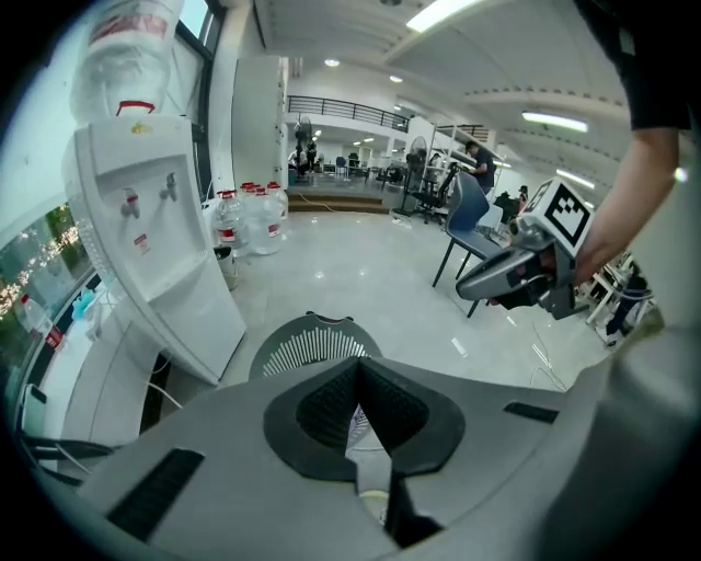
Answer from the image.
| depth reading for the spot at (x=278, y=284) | 98cm. |
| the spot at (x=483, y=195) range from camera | 94cm. |
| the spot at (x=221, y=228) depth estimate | 99cm. |
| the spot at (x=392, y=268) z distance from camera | 128cm. |
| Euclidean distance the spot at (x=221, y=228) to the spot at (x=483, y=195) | 193cm. |
